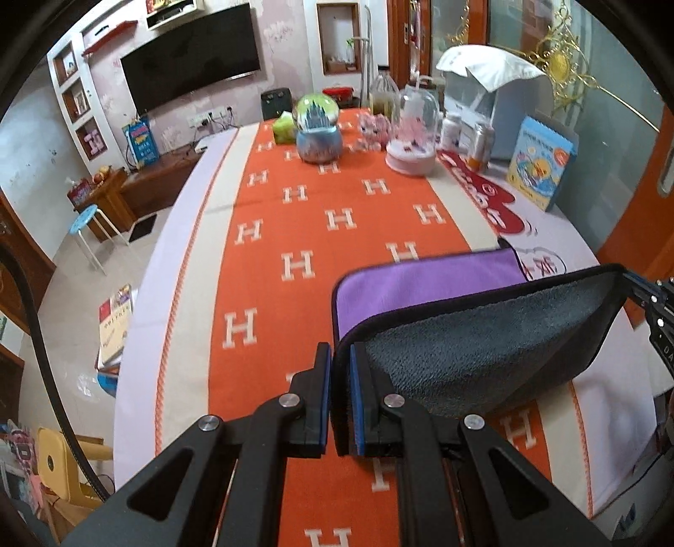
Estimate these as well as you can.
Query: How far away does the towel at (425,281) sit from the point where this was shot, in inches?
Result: Looks like 12.5 inches.
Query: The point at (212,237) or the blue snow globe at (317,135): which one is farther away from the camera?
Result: I think the blue snow globe at (317,135).
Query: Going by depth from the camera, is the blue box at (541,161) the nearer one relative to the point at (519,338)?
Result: No
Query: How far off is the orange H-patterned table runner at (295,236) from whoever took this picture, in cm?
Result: 39.1 centimeters from the camera.
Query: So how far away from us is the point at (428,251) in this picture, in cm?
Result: The camera is 35.7 centimeters from the point at (428,251).
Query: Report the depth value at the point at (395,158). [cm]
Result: Looks like 46.4 centimeters.
